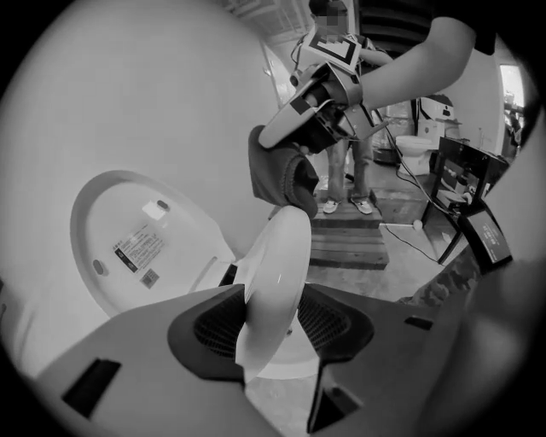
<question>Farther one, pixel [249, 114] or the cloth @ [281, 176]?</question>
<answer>Pixel [249, 114]</answer>
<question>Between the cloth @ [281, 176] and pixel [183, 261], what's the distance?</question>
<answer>44.5 centimeters</answer>
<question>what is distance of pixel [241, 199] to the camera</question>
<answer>88.2 centimeters</answer>
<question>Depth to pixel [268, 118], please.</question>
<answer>126.7 centimeters</answer>
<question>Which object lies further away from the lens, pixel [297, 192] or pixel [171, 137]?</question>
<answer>Pixel [171, 137]</answer>
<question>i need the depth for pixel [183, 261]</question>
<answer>38.7 centimeters</answer>
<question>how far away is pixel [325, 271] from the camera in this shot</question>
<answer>88.5 centimeters</answer>
